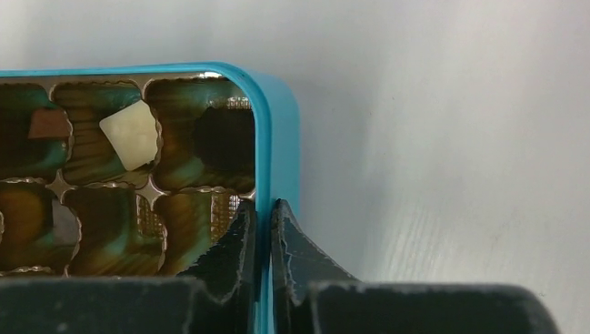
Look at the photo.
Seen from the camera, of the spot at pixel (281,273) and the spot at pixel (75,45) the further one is the spot at pixel (75,45).
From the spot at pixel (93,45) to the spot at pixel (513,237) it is 254 millimeters.
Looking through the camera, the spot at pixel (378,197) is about 205 millimeters away.
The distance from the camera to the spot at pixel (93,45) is 230 millimeters.
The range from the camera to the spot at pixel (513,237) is 195 millimeters.
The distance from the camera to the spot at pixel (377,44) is 202 millimeters.
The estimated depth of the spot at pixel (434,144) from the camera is 199 millimeters.
